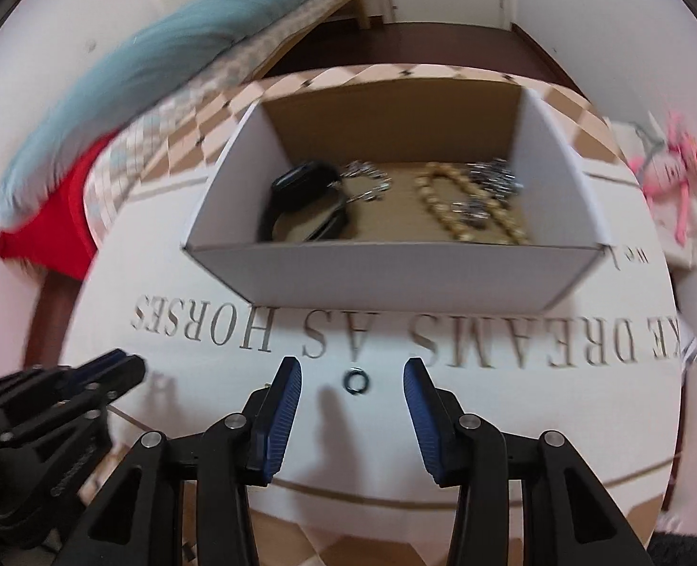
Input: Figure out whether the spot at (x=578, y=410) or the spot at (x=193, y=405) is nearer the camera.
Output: Measured from the camera, the closer of the spot at (x=193, y=405) and the spot at (x=578, y=410) is the spot at (x=578, y=410).
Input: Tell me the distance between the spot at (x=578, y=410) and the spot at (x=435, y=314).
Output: The distance from the spot at (x=578, y=410) to the spot at (x=435, y=314) is 10.3 cm.
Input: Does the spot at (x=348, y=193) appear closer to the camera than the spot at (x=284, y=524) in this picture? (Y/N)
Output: N
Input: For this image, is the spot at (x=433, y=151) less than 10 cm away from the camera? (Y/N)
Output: N
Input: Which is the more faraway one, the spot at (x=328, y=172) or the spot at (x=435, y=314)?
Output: Of the pair the spot at (x=328, y=172) and the spot at (x=435, y=314), the one farther out is the spot at (x=328, y=172).
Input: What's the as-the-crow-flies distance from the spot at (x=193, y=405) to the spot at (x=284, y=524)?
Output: Straight-line distance, the spot at (x=193, y=405) to the spot at (x=284, y=524): 9.4 cm.
